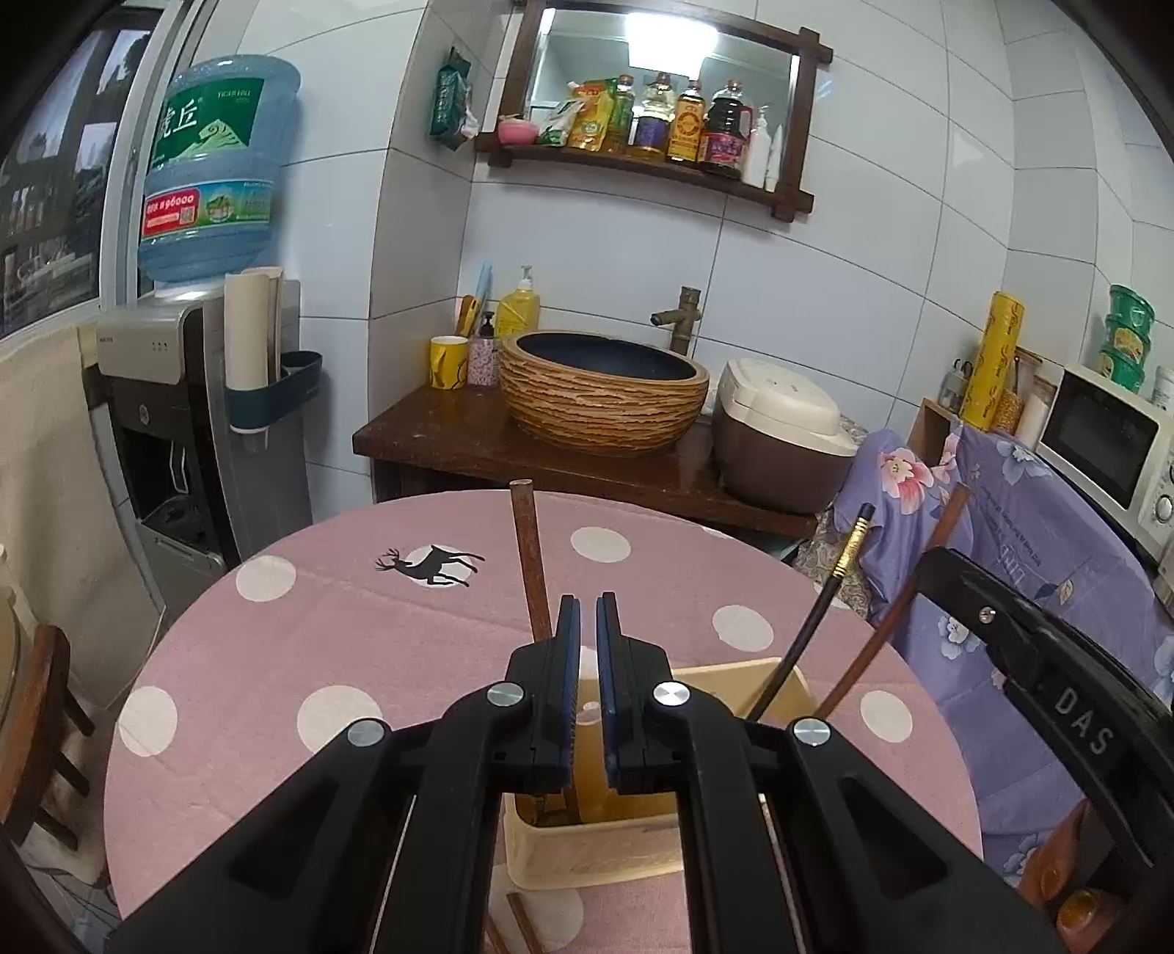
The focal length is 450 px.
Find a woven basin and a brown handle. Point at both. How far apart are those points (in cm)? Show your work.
Woven basin: at (577, 389), depth ≈ 65.1 cm
Brown handle: at (955, 505), depth ≈ 12.2 cm
Offset across the image ≈ 21.5 cm
Depth offset = 65.1 − 12.2 = 52.9 cm
Straight-line distance = √(offset across the image² + depth offset²) = √(21.5² + 52.9²) = 57.1 cm
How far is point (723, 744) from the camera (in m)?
0.064
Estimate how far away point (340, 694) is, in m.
0.288
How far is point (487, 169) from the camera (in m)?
0.842
